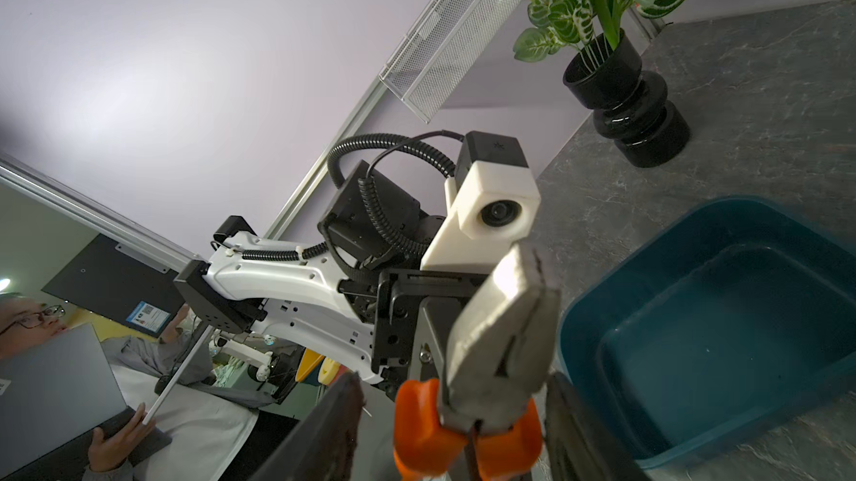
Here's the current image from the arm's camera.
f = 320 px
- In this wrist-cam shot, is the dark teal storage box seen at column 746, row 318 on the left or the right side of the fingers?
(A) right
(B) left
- A
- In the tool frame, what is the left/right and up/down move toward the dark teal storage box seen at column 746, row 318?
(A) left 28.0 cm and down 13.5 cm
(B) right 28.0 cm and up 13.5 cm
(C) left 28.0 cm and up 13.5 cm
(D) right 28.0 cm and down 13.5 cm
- D
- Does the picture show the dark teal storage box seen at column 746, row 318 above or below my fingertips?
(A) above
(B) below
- A
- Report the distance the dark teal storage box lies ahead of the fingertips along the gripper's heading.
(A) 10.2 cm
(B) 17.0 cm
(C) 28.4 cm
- B
